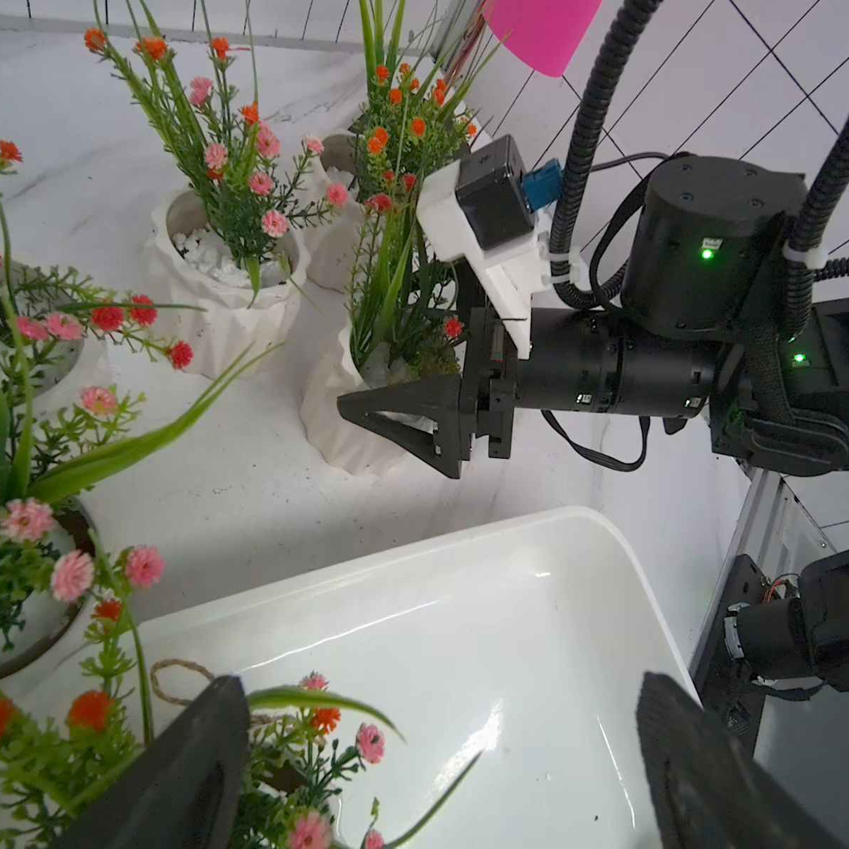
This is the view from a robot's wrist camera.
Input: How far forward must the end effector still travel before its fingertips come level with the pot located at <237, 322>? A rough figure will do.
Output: 20 cm.
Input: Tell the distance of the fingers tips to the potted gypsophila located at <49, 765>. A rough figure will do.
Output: 10 cm.
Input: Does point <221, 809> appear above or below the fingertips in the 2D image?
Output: Below.
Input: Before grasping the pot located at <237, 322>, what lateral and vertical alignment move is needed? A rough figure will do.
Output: 11 cm to the left, 1 cm up.
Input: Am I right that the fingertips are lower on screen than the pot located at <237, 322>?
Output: Yes.
